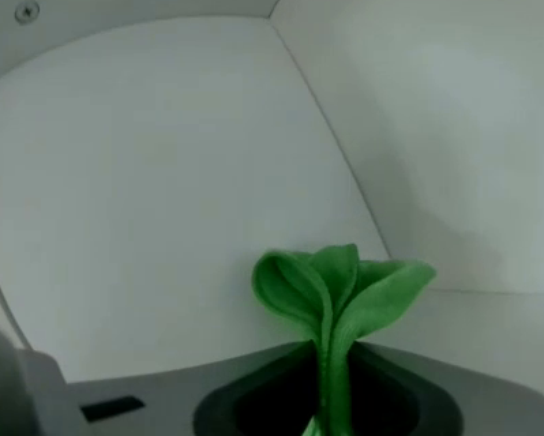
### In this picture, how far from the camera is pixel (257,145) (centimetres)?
Pixel (257,145) sits about 14.3 cm away.

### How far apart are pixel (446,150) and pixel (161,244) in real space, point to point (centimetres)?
About 17.8 cm apart.

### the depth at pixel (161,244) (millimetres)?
It's 110 mm away.

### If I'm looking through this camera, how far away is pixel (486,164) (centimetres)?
8.0 cm or so.

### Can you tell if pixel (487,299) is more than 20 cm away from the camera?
no

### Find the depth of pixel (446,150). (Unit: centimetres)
It's roughly 9.9 cm from the lens.

